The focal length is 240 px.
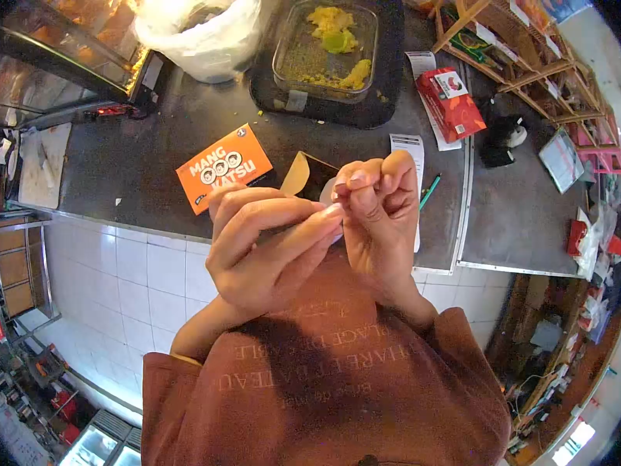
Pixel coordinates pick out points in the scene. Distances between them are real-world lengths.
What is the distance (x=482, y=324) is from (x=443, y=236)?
145.7 centimetres

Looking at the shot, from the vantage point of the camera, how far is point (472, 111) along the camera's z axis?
1.365ft

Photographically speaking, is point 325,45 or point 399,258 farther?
point 325,45

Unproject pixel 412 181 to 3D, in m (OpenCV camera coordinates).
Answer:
(0.076, -0.039, 0.165)

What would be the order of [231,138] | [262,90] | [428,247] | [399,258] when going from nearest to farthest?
1. [399,258]
2. [231,138]
3. [262,90]
4. [428,247]

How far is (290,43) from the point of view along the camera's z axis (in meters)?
0.428

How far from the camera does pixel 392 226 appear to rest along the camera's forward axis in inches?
6.17

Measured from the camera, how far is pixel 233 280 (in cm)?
13.0

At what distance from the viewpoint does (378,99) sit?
463 mm

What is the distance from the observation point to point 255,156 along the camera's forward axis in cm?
41.8

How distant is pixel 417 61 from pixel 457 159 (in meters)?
0.267

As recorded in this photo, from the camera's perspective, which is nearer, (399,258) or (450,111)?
(399,258)

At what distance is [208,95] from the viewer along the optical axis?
1.464ft

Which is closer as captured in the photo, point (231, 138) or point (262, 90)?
point (231, 138)

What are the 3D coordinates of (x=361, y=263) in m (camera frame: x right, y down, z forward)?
(0.043, 0.025, 0.198)

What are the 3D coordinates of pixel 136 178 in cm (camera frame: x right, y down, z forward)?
(-40.4, -12.8, 43.8)

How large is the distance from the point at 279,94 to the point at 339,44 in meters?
0.192

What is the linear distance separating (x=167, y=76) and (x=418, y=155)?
0.609m

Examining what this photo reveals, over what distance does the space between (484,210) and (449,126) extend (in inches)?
9.56

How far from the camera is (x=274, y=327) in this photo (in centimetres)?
22.2

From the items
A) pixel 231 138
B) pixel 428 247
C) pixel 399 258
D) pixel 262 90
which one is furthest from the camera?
pixel 428 247

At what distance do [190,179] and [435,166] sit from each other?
0.533 metres

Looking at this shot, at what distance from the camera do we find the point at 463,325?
0.255m
